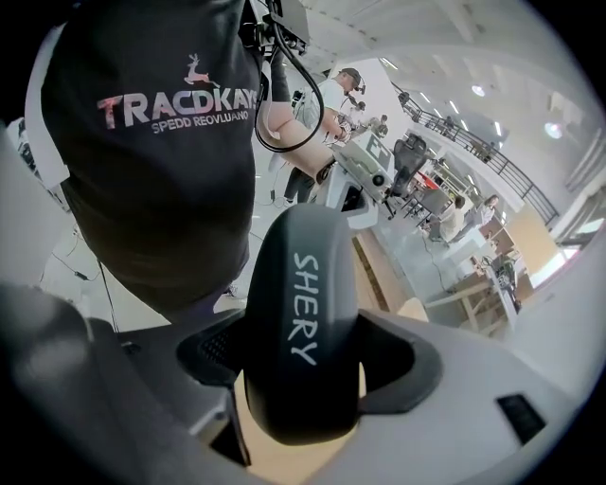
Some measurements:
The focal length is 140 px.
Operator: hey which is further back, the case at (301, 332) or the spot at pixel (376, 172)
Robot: spot at pixel (376, 172)
